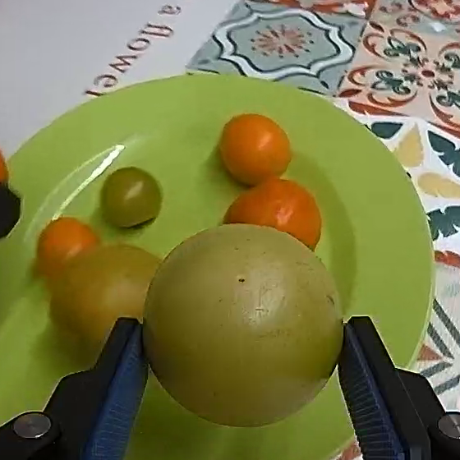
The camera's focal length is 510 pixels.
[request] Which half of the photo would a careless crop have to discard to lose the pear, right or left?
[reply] left
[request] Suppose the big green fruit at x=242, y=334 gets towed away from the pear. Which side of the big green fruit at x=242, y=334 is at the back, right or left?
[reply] left
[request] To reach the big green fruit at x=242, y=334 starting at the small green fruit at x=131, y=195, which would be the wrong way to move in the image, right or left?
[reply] left
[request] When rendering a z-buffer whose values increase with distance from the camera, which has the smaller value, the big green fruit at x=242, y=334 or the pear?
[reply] the big green fruit
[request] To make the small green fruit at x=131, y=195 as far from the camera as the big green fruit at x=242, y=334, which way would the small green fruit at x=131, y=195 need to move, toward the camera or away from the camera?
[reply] toward the camera
